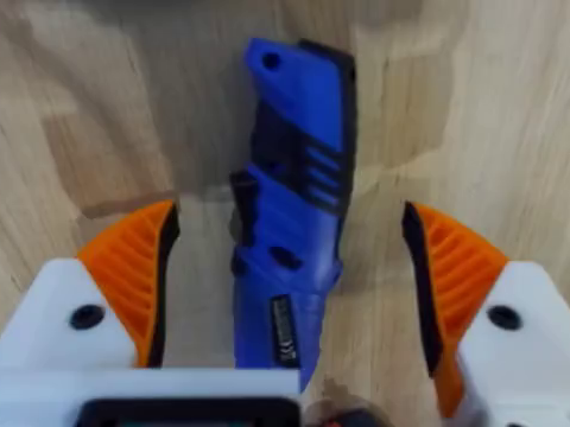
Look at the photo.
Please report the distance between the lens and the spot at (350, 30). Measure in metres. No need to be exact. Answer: Estimated at 0.19 m.
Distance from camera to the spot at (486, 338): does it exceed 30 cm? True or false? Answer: false
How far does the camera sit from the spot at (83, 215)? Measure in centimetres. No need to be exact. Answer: It's about 20 cm away.
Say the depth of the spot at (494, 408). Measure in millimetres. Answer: Maybe 121 mm.
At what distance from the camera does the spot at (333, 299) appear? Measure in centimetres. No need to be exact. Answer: Close to 27 cm.
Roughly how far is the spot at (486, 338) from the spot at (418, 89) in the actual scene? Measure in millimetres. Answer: Close to 123 mm.
